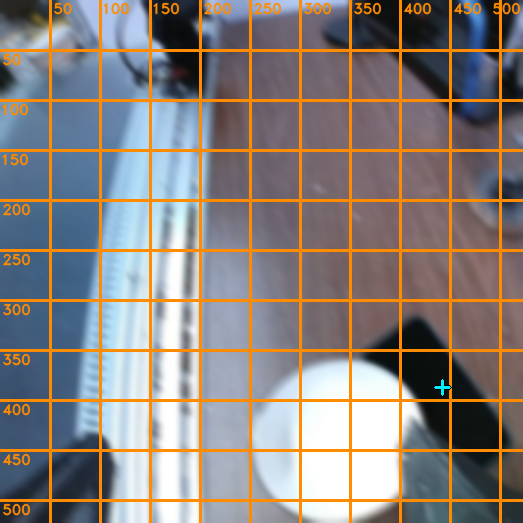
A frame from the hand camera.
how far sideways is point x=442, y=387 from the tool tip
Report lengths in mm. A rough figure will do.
right 153 millimetres
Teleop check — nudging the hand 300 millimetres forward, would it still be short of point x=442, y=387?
no
